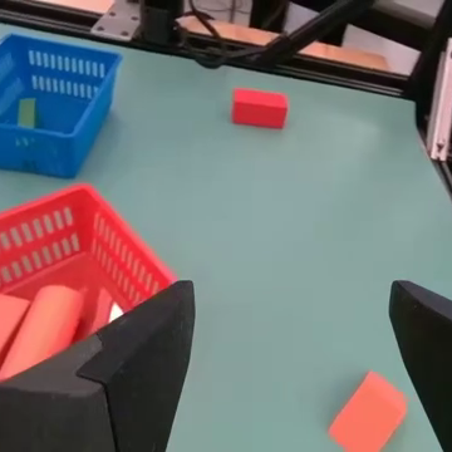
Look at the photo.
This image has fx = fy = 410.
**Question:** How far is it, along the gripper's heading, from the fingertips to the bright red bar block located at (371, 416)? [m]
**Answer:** 0.099 m

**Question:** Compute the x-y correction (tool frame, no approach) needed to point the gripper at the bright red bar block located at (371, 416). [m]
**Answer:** 0.061 m to the right; 0.138 m down

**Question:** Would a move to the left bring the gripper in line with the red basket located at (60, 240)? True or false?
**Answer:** true

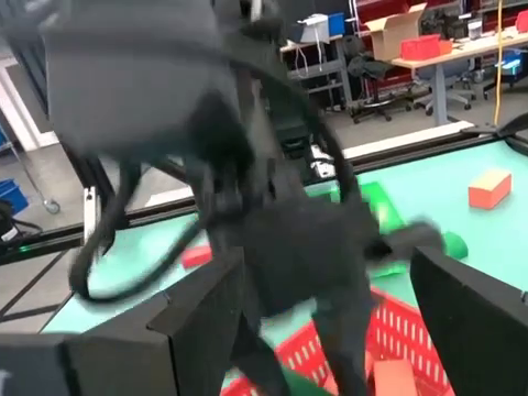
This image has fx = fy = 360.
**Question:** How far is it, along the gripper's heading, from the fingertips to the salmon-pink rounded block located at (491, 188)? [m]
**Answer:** 0.331 m

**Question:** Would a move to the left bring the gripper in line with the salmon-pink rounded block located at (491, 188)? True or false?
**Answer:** false

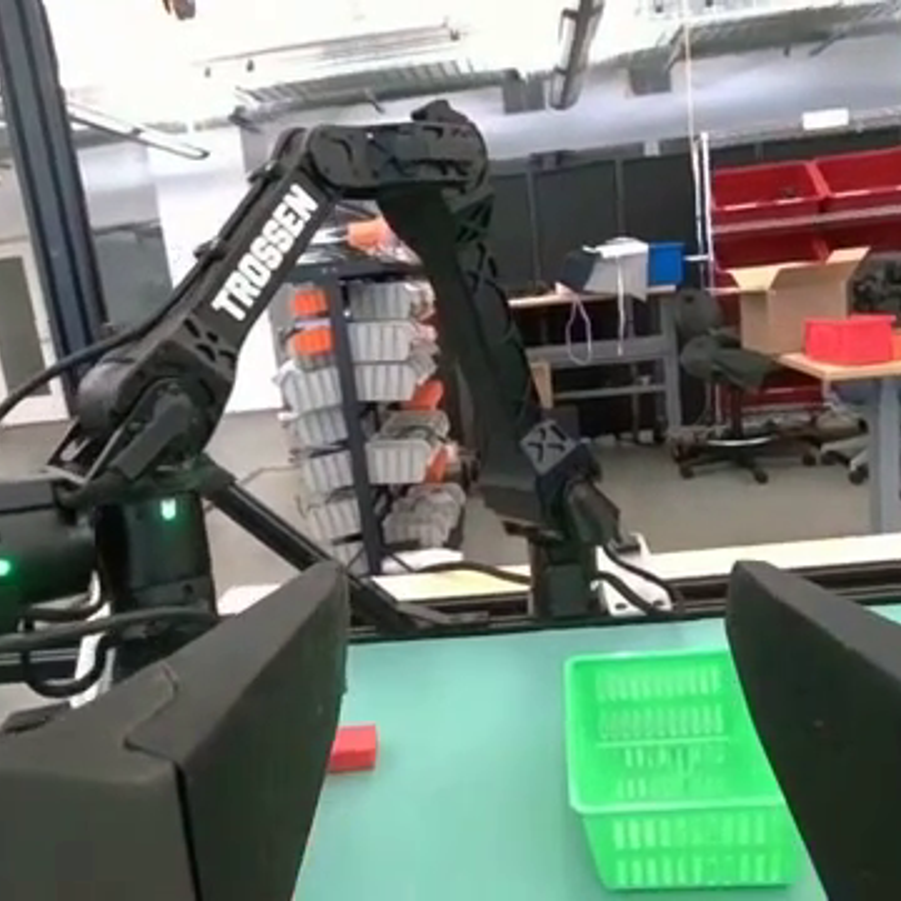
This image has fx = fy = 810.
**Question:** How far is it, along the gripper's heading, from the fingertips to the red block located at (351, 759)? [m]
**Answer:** 0.309 m

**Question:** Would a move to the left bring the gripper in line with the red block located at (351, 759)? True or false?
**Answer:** true

